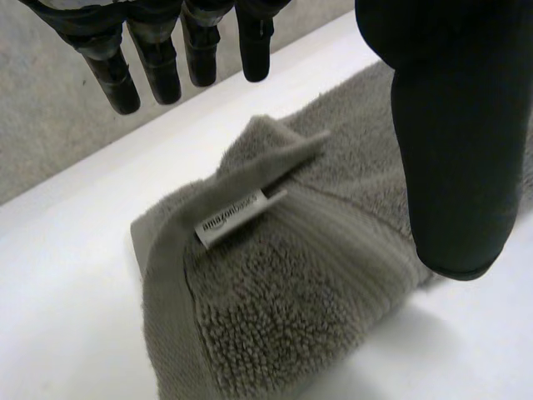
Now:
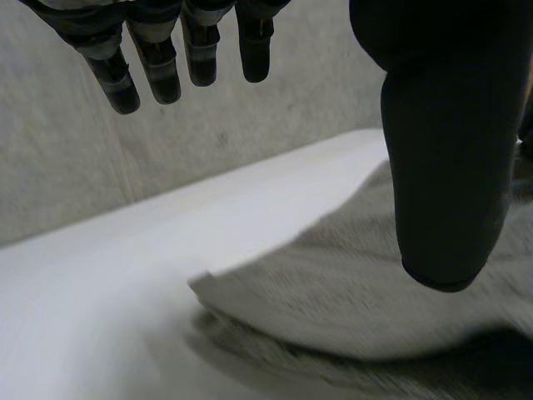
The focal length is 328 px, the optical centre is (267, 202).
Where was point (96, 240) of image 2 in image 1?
[203, 114]
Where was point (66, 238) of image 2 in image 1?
[175, 118]
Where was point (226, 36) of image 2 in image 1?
out of view
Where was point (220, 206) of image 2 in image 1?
[308, 65]
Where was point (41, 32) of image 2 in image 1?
out of view
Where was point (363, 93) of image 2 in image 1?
out of view
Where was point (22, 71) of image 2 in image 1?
out of view
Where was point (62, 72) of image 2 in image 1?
out of view
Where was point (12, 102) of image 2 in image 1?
out of view
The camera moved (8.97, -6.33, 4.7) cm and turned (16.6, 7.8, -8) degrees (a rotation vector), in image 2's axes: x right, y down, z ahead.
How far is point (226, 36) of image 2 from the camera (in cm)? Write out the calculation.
Match in image 1: out of view, so can't triangulate
Estimated depth ≈ 65.9 cm
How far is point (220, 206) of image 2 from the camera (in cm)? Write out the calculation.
Match in image 1: (308, 65)
Lens distortion: small
Corrected for the turn = (308, 65) rotated by (-16.6, -7.8, 8) degrees = (273, 171)
Shift in x = 273 − 220 = 53 px
Pixels from centre = 273 − 267 = 6 px
Depth = (focal length × move right − pixels from centre × move ahead) / shift = (328 × 8.97 − 6 × 4.7) / 53 = (2942.16 − 28.2) / 53 = 2913.96 / 53 = 55.0 cm
